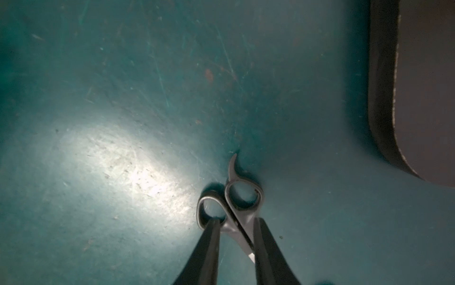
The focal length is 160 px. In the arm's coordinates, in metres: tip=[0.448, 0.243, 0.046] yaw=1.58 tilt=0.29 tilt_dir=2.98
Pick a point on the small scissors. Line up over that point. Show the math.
Small scissors: at (242, 218)
Spot straight below the gripper: (227, 206)
Offset right in the picture ≈ 0.011 m
Offset up in the picture ≈ -0.010 m
Picture right, in the arm's axes = (cos(yaw), sin(yaw)) = (cos(1.58), sin(1.58)) = (-0.009, 1.000)
Picture up, in the arm's axes = (-sin(yaw), cos(yaw)) = (-1.000, -0.009)
Move = offset right * picture right + offset up * picture up = 0.011 * (-0.009, 1.000) + (-0.010) * (-1.000, -0.009) = (0.010, 0.011) m
Goal = tip + move = (0.448, 0.243) + (0.010, 0.011) = (0.458, 0.254) m
Length of the move = sqrt(0.010^2 + 0.011^2) = 0.015 m
Lined up to begin with (within 0.02 m)? 0.015 < 0.02, so yes
